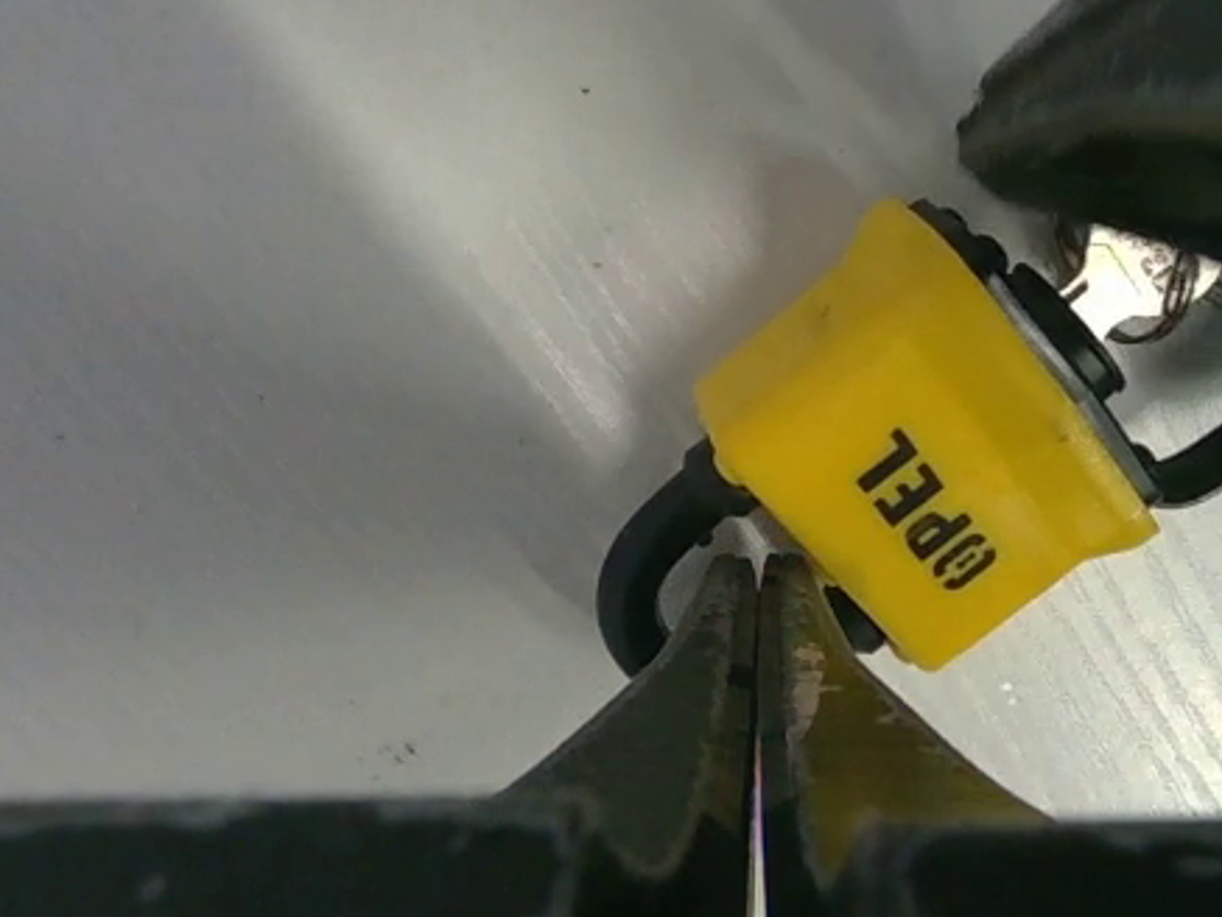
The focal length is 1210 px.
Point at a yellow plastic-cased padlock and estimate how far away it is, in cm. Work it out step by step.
Location: (901, 431)
Endpoints: (787, 307), (1053, 582)
Apparent size = sqrt((1053 - 787)^2 + (582 - 307)^2) = 383 px
True size ≈ 4.3 cm
Distance = focal length * true size / apparent size = 1210 * 4.3 / 383 = 13.6 cm
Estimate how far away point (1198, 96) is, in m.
0.084
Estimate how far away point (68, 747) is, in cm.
14.8
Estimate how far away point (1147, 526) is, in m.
0.135
